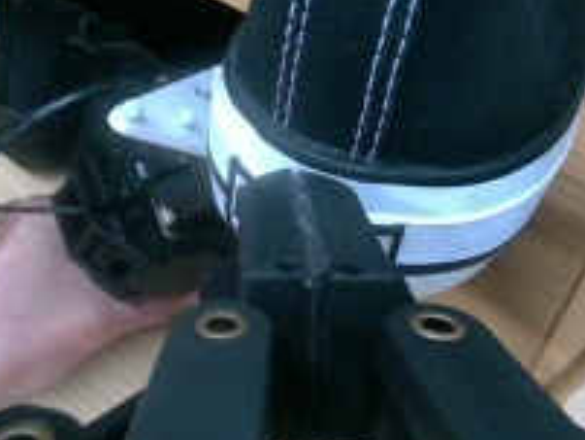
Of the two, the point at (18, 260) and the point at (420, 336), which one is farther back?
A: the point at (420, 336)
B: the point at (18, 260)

B

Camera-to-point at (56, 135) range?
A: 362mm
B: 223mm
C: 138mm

A

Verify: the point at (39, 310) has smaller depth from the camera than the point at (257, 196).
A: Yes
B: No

B

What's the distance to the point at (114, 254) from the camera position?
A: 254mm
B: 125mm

A

